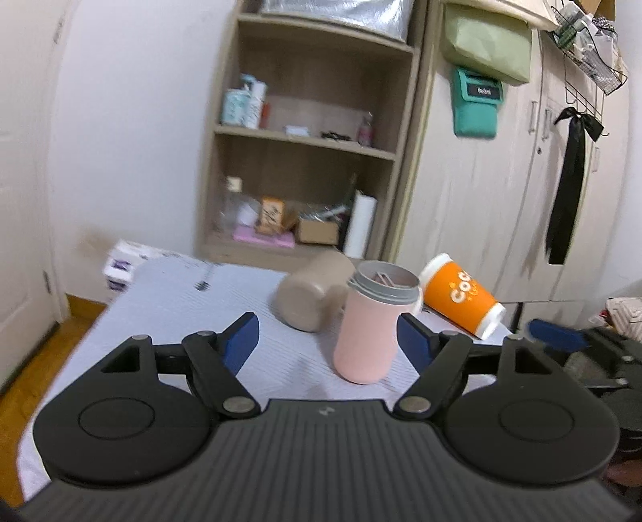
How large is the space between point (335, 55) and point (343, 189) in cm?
45.2

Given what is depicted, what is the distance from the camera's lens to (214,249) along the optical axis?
2.442 ft

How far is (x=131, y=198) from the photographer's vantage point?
3.213 ft

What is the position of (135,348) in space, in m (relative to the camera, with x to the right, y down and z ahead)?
(-0.061, 0.032, 0.079)

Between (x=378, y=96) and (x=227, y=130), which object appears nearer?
(x=227, y=130)

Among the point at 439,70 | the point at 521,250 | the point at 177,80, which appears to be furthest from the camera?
the point at 177,80

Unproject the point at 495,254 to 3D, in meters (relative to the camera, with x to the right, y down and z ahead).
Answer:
(0.506, 0.020, 0.787)

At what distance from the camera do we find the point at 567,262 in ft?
2.893

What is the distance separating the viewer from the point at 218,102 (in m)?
0.624

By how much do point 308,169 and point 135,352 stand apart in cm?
93.5

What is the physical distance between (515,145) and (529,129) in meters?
0.078

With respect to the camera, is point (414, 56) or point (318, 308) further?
point (414, 56)

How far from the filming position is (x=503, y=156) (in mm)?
685

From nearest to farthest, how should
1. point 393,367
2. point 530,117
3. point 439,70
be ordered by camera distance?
1. point 393,367
2. point 439,70
3. point 530,117

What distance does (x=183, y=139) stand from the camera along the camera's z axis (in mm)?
941

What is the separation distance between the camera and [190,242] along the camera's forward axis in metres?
1.069

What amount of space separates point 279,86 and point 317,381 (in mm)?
892

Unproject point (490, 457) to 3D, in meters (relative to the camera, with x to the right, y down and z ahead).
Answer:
(0.031, 0.039, 0.039)

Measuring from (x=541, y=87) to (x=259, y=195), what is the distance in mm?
980

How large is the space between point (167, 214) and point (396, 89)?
90.0 cm

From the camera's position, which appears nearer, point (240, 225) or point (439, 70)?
point (439, 70)

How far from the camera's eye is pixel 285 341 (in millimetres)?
319

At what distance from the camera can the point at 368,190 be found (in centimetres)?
90.6
